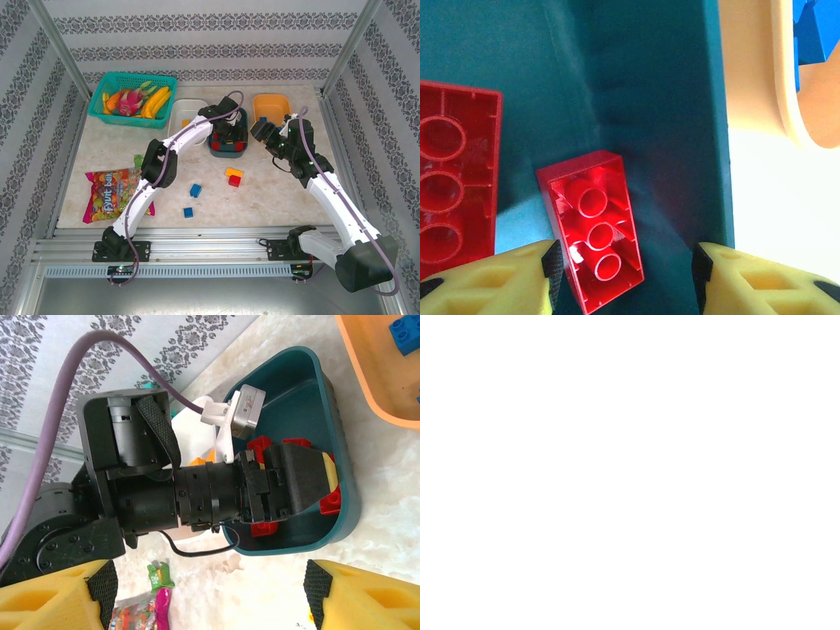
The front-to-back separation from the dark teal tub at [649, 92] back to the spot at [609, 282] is 2.9 centimeters.
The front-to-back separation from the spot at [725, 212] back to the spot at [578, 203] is 2.0 centimeters.
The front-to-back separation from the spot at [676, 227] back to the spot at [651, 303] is 2.4 centimeters.
